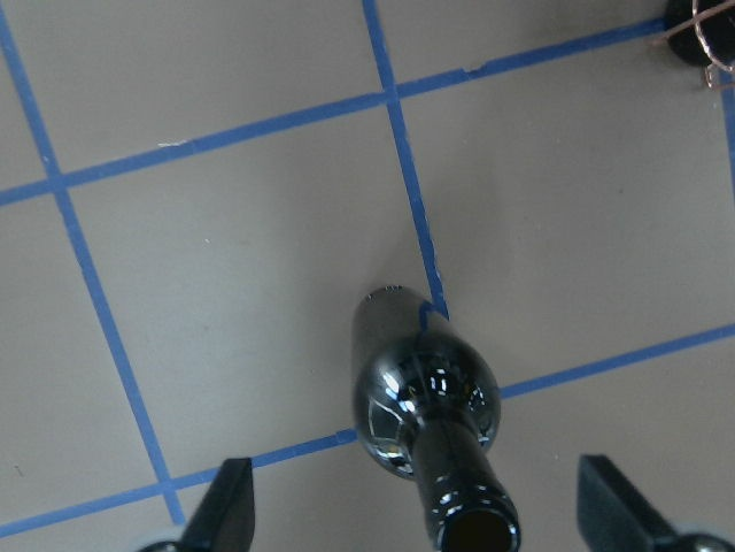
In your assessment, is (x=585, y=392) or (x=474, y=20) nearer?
(x=474, y=20)

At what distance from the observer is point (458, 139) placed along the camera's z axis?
38.3 cm

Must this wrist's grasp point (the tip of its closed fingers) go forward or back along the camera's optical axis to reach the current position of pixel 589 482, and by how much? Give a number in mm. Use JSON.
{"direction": "back", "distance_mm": 22}

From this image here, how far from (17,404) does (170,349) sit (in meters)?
0.122

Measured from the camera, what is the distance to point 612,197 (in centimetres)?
39.9

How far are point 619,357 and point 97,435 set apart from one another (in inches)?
16.18

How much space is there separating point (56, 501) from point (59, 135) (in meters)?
0.278

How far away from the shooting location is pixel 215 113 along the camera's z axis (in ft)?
1.208

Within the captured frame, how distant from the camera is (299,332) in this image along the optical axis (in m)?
0.401

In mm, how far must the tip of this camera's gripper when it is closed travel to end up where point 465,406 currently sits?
77

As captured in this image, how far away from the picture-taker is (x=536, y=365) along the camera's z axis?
41.9 cm

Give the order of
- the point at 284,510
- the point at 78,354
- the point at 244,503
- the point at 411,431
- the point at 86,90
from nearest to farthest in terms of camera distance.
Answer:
the point at 244,503 < the point at 411,431 < the point at 86,90 < the point at 78,354 < the point at 284,510

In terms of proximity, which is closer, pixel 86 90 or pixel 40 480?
pixel 86 90

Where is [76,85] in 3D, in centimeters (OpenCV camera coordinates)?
(-20.1, -12.8, 35.9)

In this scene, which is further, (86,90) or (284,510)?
(284,510)

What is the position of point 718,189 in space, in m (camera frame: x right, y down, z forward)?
(0.264, -0.065, 0.404)

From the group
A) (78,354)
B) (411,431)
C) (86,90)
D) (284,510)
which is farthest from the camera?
(284,510)

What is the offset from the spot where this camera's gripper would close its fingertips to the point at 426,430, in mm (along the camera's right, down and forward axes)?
(10, 4, 52)

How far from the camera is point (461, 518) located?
16.0 centimetres

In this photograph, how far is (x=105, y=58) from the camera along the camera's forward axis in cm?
35.7

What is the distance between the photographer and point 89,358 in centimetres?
39.3

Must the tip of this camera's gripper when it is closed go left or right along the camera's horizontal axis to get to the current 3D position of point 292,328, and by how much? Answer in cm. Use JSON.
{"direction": "left", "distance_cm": 7.2}

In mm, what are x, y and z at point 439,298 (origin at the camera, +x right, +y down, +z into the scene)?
(51, 18, 403)

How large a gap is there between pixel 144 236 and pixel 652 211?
1.239 ft

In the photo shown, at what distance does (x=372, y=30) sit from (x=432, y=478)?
0.990 ft

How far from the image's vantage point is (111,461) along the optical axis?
40.8cm

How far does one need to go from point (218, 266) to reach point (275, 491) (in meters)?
0.185
